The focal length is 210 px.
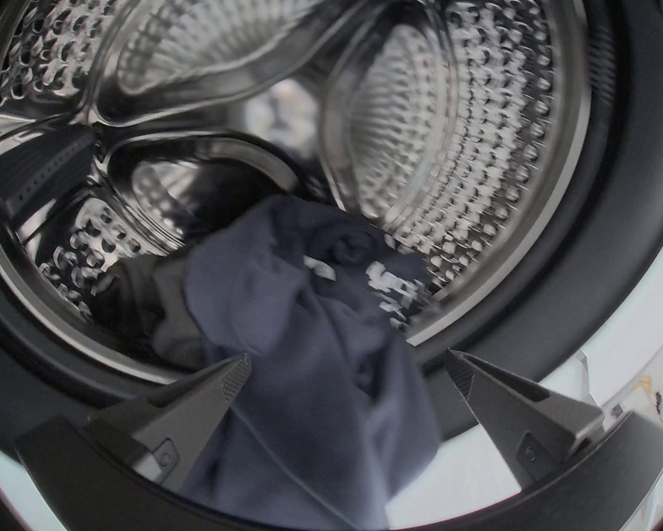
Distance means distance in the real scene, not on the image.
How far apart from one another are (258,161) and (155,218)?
175 millimetres

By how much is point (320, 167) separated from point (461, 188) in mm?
202

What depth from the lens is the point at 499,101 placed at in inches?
6.35

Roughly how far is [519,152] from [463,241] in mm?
137

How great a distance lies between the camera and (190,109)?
0.518ft

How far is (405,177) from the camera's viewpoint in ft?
1.04

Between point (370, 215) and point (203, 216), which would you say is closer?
point (203, 216)

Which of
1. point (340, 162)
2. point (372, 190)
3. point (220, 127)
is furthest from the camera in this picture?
point (372, 190)

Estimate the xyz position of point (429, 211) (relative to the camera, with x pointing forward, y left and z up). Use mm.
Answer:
(298, -154, 84)

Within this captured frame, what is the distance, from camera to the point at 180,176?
0.678 ft

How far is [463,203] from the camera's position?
25.2cm

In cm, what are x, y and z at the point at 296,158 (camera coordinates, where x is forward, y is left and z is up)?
(21.4, 4.1, 11.9)

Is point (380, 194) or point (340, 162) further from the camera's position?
point (380, 194)

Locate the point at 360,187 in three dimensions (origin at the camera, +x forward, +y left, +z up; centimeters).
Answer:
(29.0, -4.1, 11.4)

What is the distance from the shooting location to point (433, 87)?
22.8cm

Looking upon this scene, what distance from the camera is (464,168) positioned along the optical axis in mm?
246

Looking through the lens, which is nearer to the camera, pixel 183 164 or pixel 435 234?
pixel 183 164

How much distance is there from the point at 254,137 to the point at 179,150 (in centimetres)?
9.3

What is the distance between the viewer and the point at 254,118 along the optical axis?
178mm

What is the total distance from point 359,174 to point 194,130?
21.4cm

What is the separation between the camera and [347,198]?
0.28m

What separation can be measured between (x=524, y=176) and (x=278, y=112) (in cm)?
28.5

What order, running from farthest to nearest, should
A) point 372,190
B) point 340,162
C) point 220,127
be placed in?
point 372,190, point 340,162, point 220,127
